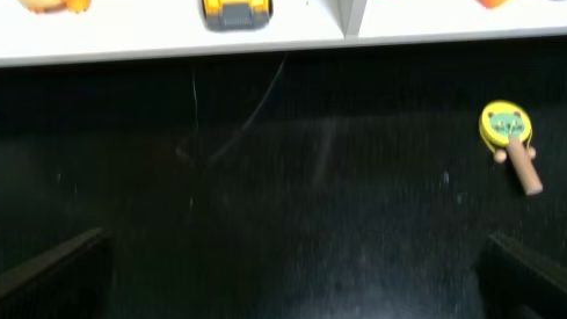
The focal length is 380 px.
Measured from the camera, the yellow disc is 40.1 centimetres away.
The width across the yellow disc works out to 5.1 centimetres.
